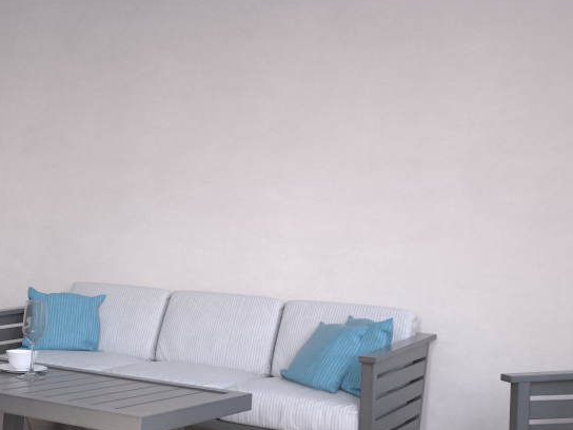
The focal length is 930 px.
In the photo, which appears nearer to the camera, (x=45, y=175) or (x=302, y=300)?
(x=302, y=300)

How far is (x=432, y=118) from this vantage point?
459 centimetres

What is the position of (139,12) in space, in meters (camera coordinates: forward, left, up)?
(5.39, 0.86, 1.19)

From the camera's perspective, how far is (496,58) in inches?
176

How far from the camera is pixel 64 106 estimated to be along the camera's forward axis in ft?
18.3

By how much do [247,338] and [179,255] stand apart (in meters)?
0.77

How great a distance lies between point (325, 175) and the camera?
4.81 metres

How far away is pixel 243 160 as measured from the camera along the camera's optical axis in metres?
5.02

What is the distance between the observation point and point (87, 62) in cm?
553

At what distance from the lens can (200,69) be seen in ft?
17.0

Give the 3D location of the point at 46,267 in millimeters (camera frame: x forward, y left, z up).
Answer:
(5568, 1450, -317)

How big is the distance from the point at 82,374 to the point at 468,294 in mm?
1861

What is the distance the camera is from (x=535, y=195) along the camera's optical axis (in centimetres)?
436

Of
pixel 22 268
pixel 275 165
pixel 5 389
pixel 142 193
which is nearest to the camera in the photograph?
pixel 5 389

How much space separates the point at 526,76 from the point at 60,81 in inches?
109

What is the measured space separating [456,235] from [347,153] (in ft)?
2.27

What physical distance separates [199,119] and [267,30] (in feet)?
2.03

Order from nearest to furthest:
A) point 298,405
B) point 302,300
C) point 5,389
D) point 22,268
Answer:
1. point 5,389
2. point 298,405
3. point 302,300
4. point 22,268

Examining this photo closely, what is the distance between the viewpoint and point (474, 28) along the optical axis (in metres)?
4.52

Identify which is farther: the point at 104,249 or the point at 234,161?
the point at 104,249

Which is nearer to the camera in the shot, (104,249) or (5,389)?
(5,389)

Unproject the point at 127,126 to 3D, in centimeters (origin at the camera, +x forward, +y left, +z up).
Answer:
(537, 92, 51)

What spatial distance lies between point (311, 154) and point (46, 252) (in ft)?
5.97
